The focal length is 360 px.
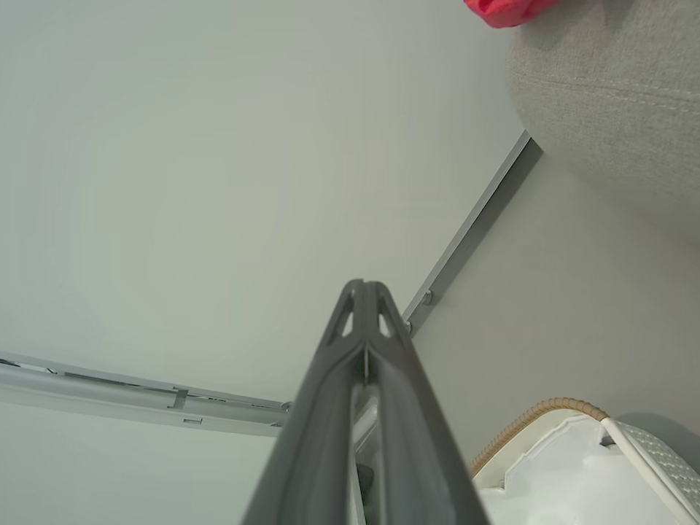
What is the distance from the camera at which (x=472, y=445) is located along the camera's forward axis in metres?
0.64

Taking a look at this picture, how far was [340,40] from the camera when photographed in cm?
52.7

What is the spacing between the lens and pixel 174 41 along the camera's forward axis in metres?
0.50

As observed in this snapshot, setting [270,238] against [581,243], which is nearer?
[581,243]

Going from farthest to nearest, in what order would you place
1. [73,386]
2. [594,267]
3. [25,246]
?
[73,386]
[25,246]
[594,267]

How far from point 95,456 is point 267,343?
365mm

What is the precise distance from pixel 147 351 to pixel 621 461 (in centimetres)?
84.2

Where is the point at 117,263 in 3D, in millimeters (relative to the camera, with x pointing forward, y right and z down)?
(658, -430, 3)

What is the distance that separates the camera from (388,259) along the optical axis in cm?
74.6

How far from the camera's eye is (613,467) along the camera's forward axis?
380 mm

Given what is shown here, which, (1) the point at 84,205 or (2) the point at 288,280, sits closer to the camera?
(1) the point at 84,205

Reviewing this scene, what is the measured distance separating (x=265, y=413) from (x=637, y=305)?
80.7cm

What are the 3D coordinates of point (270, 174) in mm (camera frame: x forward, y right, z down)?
(619, -137, -151)

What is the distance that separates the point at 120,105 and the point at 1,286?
16.72 inches

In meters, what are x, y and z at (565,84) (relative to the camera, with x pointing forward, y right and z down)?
(0.252, 0.155, -0.128)

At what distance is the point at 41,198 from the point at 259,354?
50.9 cm

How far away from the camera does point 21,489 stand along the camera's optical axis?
53.3 cm

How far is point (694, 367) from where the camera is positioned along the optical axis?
381 mm

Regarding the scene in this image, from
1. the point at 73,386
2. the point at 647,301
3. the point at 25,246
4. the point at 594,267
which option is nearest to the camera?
the point at 647,301

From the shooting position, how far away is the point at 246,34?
0.51 meters

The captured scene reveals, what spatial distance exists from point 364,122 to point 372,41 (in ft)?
0.39

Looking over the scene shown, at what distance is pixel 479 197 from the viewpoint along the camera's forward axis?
0.70 metres

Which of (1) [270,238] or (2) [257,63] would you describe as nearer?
(2) [257,63]
